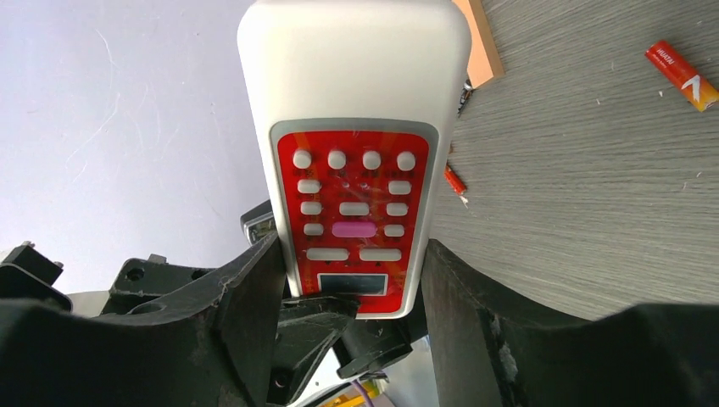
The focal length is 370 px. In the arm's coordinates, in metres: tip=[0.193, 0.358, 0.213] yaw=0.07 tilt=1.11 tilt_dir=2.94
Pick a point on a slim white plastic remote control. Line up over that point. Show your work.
Slim white plastic remote control: pixel (355, 64)
Going straight down, the gripper lands at: (642, 146)
Error right in the image ≈ 0.020 m (measured in the arm's xy plane; from this camera angle, the point appears left of the landing spot)
Error up in the image ≈ 0.078 m
Image right, in the arm's axes = (cos(yaw), sin(yaw)) = (cos(0.07), sin(0.07)) = (0.998, 0.070)
Image up, in the arm's axes = (-sin(yaw), cos(yaw)) = (-0.070, 0.998)
Move = error right × image right + error up × image up = 0.020 × (0.998, 0.070) + 0.078 × (-0.070, 0.998) = (0.015, 0.079) m
New position = tip + move = (0.193, 0.358) + (0.015, 0.079) = (0.208, 0.437) m
Length of the move = √(0.015² + 0.079²) = 0.080 m
Lined up before moving (within 0.02 m)? 0.080 ≥ 0.02, so no
